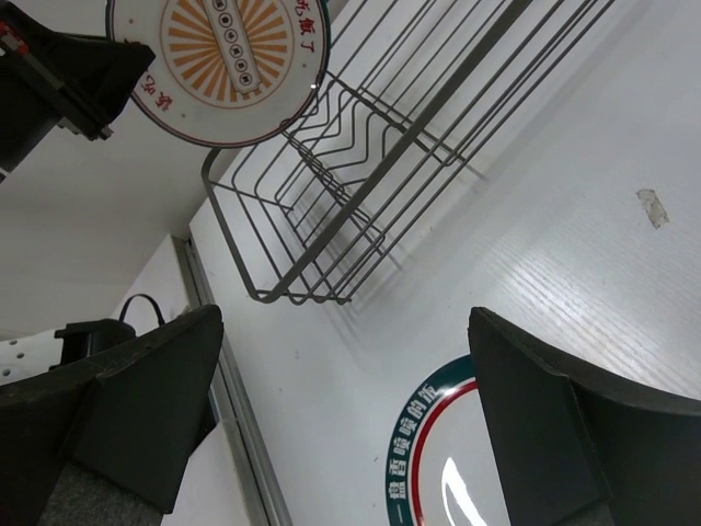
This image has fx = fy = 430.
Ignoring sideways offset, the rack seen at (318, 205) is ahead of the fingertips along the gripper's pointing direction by 11.6 in.
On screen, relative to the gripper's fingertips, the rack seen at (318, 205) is higher.
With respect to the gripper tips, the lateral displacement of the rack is 1.8 in left.
